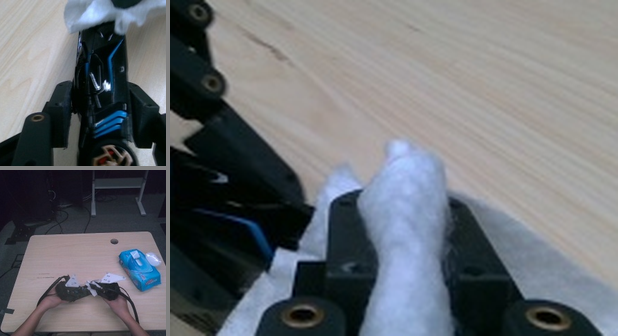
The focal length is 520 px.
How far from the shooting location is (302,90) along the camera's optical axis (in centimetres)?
28.4

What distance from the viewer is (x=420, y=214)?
87 millimetres

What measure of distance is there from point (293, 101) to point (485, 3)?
160 millimetres

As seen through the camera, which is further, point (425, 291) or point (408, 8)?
point (408, 8)

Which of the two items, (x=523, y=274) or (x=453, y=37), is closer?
(x=523, y=274)

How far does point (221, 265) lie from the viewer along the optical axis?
13.7 centimetres

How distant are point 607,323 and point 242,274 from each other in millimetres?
89

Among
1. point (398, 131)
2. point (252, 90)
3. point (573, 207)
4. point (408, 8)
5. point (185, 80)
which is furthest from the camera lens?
point (408, 8)

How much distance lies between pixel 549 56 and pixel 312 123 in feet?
0.473

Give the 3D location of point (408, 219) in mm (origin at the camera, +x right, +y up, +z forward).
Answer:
(2, -8, 86)

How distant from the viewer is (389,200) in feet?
0.291

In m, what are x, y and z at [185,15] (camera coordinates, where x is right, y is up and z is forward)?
(-0.063, 0.046, 0.154)

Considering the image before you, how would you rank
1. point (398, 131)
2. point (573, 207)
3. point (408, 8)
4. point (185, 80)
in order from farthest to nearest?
point (408, 8) > point (398, 131) > point (573, 207) > point (185, 80)

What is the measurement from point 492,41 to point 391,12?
0.236 ft

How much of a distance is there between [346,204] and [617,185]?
0.567ft

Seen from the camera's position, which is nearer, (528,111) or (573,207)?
(573,207)

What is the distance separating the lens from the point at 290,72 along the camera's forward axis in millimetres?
298

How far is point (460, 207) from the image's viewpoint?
0.097 m

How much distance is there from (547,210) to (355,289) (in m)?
0.162

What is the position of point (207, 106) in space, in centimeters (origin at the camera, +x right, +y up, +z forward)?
(-5.7, 1.9, 15.4)

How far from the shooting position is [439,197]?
92 mm

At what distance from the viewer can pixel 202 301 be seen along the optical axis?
5.15 inches

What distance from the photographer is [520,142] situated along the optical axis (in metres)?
0.254
